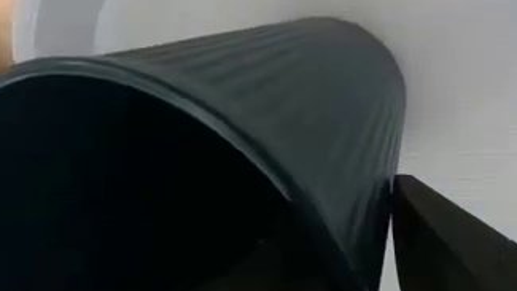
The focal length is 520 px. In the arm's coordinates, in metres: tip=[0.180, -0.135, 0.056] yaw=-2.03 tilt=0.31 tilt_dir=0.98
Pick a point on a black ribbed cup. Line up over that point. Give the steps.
Black ribbed cup: pixel (196, 169)
Spot straight below the gripper: (399, 115)
Gap right in the picture ≈ -0.048 m
Gap up in the picture ≈ -0.007 m
Picture right, in the arm's axes = (cos(yaw), sin(yaw)) = (cos(-2.03), sin(-2.03)) = (-0.443, -0.896)
Picture up, in the arm's axes = (-sin(yaw), cos(yaw)) = (0.896, -0.443)
Move = gap right × picture right + gap up × picture up = -0.048 × (-0.443, -0.896) + (-0.007) × (0.896, -0.443) = (0.015, 0.046) m
Target = tip + move = (0.180, -0.135) + (0.015, 0.046) = (0.195, -0.089) m
Length of the move = √(0.015² + 0.046²) = 0.048 m
Lined up before the move (within 0.02 m)? 0.048 ≥ 0.02, so no
